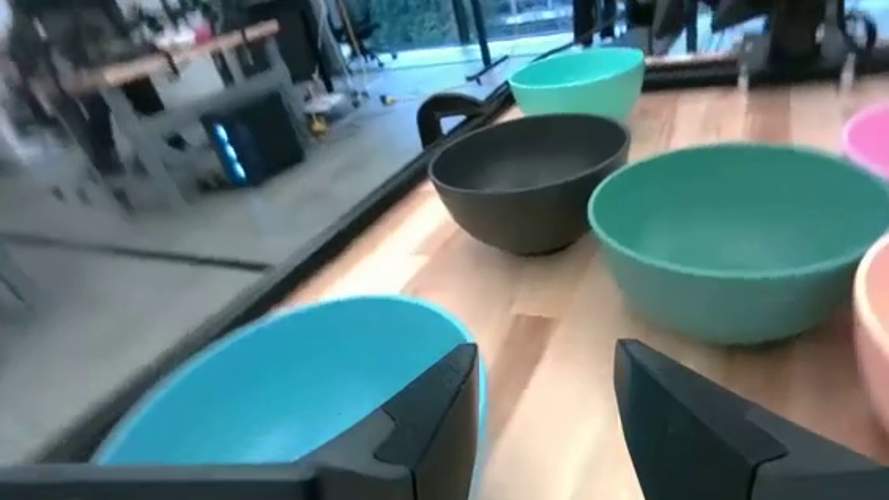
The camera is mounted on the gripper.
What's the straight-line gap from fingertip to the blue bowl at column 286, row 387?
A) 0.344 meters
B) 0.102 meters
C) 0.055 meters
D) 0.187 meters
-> D
